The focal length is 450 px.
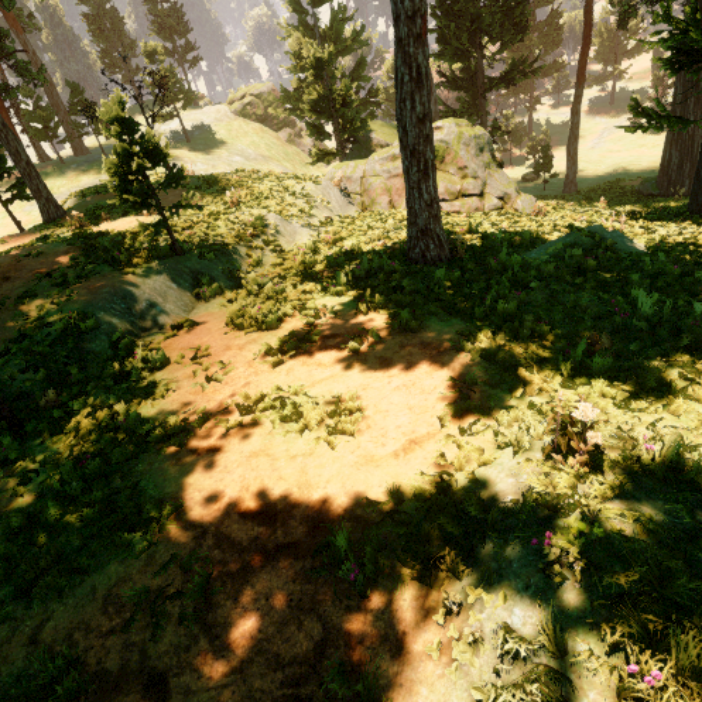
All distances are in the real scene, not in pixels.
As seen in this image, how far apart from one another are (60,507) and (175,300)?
5.79 metres

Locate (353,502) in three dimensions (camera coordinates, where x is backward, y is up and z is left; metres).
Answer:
(-4.91, -1.61, -0.03)

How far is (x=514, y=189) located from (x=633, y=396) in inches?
667

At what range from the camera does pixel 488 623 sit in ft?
11.0

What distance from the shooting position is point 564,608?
10.1 feet

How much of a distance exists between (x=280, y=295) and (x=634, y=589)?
28.2 ft

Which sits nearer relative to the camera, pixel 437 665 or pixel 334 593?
pixel 437 665

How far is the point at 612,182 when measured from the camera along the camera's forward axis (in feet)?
105

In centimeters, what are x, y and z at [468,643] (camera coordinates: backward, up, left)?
(-333, -208, -84)

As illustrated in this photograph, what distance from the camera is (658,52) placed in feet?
213

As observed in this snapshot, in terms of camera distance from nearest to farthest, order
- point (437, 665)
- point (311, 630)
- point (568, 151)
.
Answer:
point (437, 665), point (311, 630), point (568, 151)

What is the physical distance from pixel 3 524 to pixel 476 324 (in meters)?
7.00

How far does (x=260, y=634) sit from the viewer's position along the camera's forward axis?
3.92 meters

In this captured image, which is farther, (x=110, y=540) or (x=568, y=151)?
(x=568, y=151)

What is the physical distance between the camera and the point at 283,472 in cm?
548

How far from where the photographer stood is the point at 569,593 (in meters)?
3.15

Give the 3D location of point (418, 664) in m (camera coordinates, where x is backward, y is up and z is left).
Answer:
(-3.41, -2.29, -0.49)

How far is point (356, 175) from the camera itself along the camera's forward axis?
856 inches

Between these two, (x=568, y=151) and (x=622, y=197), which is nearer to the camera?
(x=622, y=197)

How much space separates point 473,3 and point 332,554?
3729 centimetres

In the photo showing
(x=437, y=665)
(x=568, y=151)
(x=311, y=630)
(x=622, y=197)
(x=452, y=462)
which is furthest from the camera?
(x=568, y=151)

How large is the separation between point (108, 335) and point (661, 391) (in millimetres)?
9370

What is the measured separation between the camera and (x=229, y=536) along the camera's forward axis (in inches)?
191
